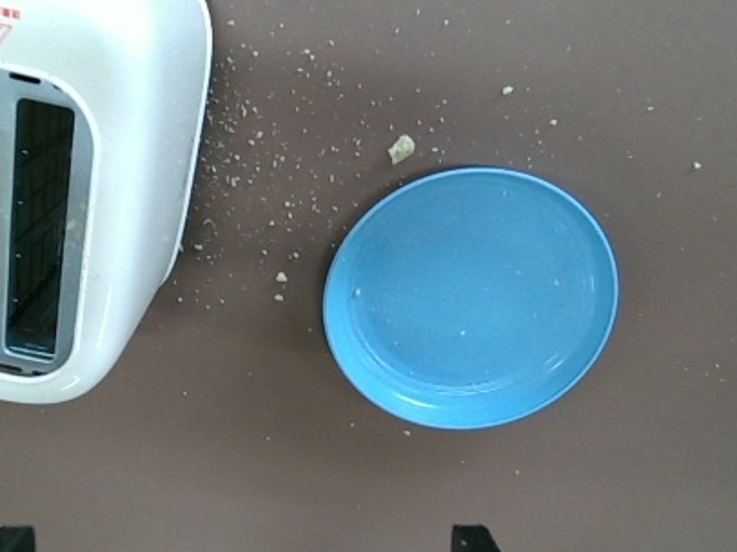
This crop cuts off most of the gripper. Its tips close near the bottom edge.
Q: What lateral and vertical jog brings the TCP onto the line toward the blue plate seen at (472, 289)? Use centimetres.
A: right: 13.7 centimetres, up: 2.3 centimetres
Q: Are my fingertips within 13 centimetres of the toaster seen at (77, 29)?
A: no
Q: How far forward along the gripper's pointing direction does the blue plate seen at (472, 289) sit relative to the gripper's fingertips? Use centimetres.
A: approximately 33.2 centimetres
